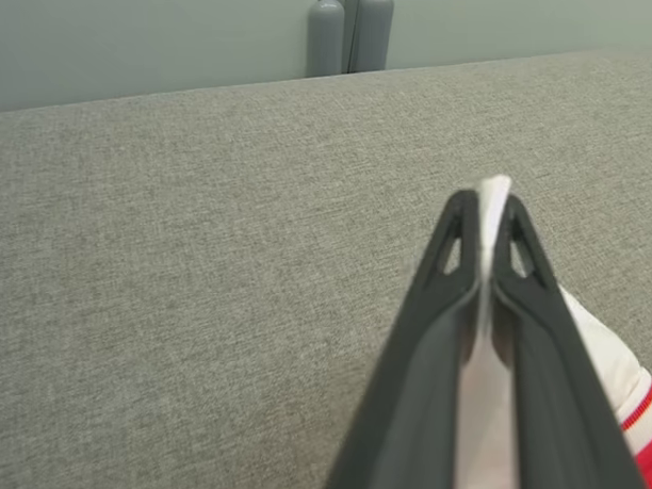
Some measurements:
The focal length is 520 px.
Prompt: What is the depth value of the point at (196, 297) in inches? Format: JSON
Response: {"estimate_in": 7.8}

Prompt: Does the point at (213, 344) lie beyond 20 inches of the camera? Format: JSON
Response: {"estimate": false}

Prompt: Could you check which is nearer to the camera, the point at (245, 68) or the point at (602, 194)? Format: JSON
Response: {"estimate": "point at (602, 194)"}

Prompt: What's the length of the vector from the point at (196, 297) to the point at (602, 194) in inches? Format: JSON
Response: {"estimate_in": 7.4}

Prompt: I want the one farther from the camera, the point at (384, 287) or the point at (552, 148). Format: JSON
Response: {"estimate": "point at (552, 148)"}

Prompt: If I'm looking through this camera, how far away is the point at (18, 219) in inches? Format: JSON
Response: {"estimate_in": 8.3}

